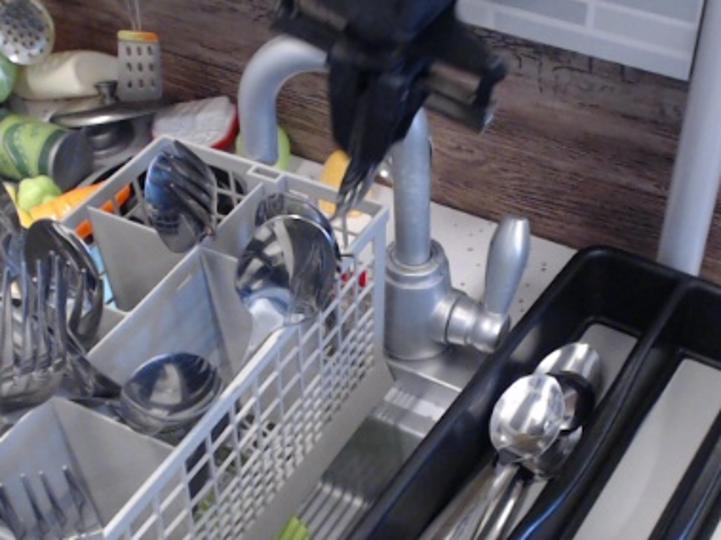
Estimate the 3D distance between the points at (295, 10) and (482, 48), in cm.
8.2
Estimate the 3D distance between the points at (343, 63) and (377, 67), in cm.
1.5
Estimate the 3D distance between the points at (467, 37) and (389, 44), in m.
0.032
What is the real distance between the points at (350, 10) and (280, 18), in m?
0.043
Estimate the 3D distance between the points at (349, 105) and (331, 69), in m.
0.018
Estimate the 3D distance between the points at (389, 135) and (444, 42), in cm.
4.7
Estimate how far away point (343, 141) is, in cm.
49.6
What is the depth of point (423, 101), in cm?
46.9
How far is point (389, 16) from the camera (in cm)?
44.1
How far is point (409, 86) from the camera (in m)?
0.457
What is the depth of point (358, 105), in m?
0.491
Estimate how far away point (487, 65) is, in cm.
44.7
